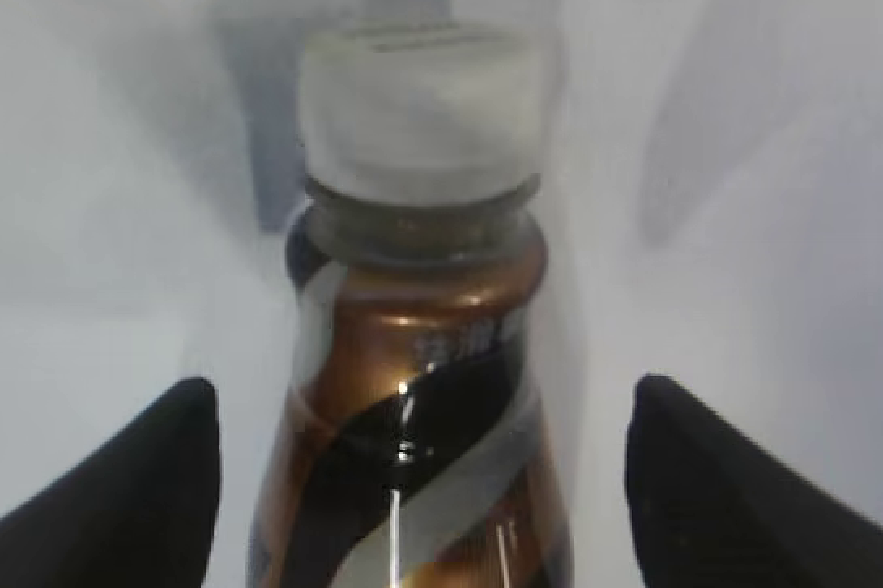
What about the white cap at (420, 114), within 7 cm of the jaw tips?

yes

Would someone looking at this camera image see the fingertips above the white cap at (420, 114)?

no

